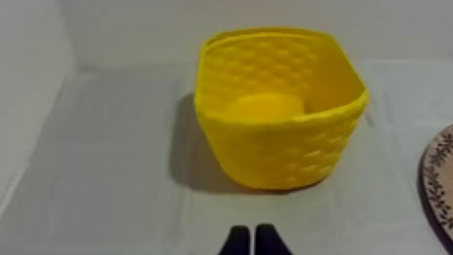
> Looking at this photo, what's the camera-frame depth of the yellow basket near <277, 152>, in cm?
39.2cm
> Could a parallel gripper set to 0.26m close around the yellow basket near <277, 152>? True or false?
true
